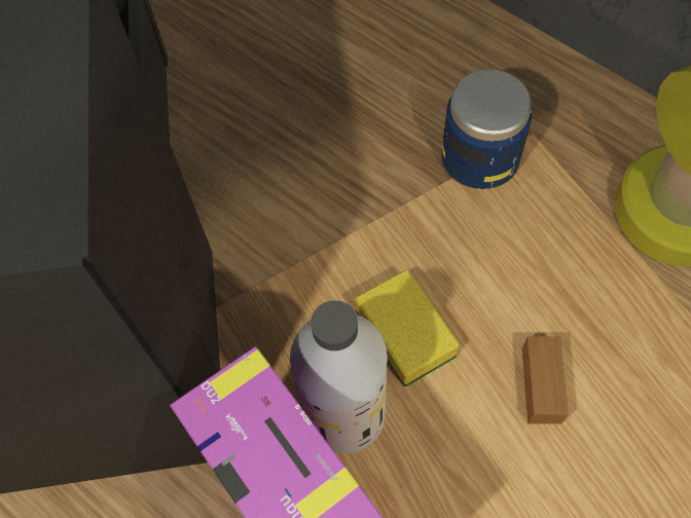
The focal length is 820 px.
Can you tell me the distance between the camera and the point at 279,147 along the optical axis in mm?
841

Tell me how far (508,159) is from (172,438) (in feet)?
1.28

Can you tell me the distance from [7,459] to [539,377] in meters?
0.42

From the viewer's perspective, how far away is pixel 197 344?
0.63 meters

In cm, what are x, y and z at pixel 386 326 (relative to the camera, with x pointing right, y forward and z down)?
(3.5, 71.4, 5.9)

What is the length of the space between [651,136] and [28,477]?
662mm

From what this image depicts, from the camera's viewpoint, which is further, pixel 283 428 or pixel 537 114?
pixel 537 114

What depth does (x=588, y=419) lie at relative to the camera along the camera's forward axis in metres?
0.70

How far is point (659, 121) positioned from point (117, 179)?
449mm

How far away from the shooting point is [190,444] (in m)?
0.64

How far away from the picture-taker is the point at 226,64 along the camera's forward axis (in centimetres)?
89.2

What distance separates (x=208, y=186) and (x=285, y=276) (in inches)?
5.11

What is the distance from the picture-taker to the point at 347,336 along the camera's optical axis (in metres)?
0.52

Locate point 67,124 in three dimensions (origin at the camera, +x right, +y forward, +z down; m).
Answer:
(-0.134, 0.400, -0.065)

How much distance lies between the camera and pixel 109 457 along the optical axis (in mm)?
644

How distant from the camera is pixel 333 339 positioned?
520 mm

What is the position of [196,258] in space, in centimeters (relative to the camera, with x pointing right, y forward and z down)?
(-12.3, 68.7, 0.0)

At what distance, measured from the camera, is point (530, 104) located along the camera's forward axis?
0.74 meters

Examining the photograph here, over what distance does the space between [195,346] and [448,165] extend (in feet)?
1.05
